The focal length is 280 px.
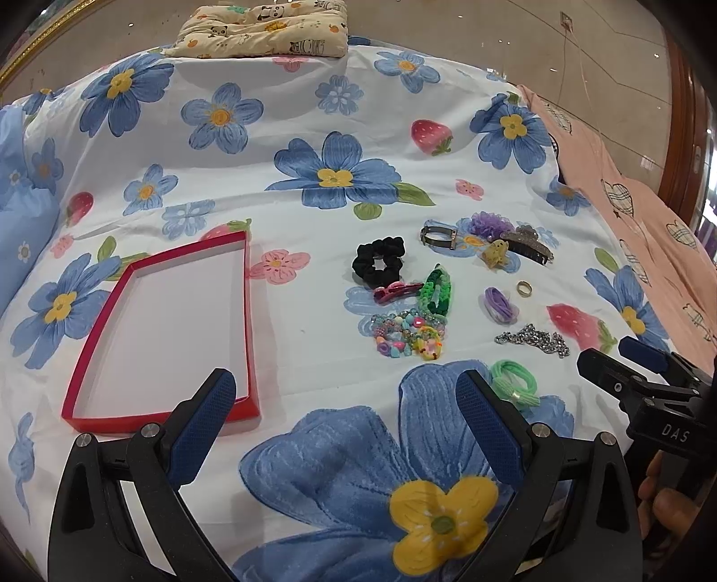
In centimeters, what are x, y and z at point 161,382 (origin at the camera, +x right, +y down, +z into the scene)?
(-17.4, 8.3, 21.0)

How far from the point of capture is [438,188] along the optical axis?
1.786ft

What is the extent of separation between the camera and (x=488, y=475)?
13.8 cm

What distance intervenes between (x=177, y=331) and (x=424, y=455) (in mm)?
270

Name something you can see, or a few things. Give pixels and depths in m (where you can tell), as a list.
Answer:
- pink cloth [628,192]
- shallow red tray [172,328]: 0.265 m
- green braided band [437,291]
- black scrunchie [379,261]
- patterned cushion [260,29]
- bead bracelet [405,334]

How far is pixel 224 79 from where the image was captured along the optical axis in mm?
416

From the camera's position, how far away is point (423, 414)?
0.566ft

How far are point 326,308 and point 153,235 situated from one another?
385 millimetres

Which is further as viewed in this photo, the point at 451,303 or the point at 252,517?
the point at 451,303

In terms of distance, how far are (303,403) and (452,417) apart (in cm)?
11.2

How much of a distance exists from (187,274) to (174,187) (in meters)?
0.278

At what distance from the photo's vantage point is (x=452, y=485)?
139 millimetres

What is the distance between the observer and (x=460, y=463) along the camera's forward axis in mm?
150

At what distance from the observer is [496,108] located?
21.44 inches

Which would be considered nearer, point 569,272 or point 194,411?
point 194,411

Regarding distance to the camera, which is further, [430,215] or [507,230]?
[430,215]

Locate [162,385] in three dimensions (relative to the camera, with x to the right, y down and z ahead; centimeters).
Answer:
(-17.2, 8.6, 20.8)

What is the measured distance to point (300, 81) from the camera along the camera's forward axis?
0.474 metres
